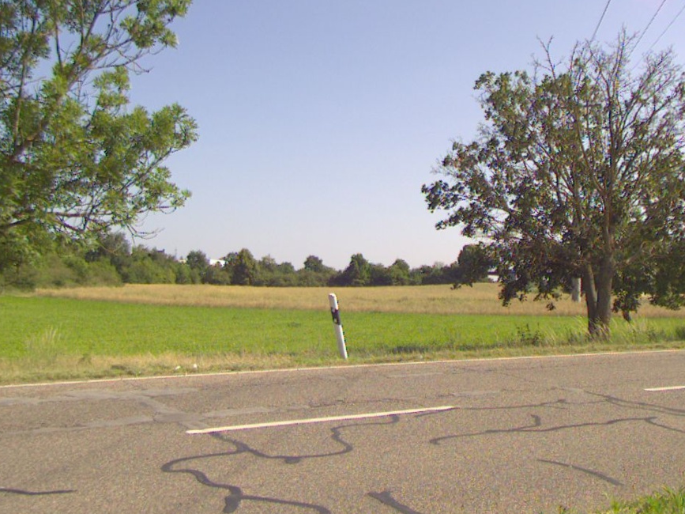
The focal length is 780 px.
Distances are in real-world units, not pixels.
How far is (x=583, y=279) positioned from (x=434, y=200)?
3.98 m

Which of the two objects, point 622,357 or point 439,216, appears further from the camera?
point 439,216

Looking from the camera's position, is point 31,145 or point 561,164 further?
point 561,164

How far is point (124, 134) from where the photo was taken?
13443 mm

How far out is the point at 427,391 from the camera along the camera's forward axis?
8898mm

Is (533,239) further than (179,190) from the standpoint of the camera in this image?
Yes

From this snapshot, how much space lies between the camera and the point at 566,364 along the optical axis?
37.6ft

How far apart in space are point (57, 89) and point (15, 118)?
185 cm

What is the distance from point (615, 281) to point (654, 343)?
5.12 metres

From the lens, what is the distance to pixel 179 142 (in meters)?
13.1

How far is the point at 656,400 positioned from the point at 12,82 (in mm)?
9762

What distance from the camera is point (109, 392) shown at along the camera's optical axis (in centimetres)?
840

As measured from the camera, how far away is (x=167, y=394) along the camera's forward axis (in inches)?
332

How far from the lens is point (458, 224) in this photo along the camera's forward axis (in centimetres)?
2028

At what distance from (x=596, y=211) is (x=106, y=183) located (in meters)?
11.0

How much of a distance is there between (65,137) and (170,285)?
60.5 m

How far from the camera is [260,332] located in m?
26.1

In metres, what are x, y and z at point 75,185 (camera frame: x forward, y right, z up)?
(12.64, -4.35, 1.12)

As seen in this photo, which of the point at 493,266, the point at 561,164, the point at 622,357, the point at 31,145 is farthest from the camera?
the point at 561,164

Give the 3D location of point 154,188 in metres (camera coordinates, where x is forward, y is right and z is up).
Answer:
(12.15, -2.94, 1.02)

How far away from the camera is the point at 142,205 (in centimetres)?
1324

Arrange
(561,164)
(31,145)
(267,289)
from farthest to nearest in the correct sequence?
(267,289) → (561,164) → (31,145)

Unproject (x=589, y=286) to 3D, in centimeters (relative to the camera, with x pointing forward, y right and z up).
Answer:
(1853, 585, -69)
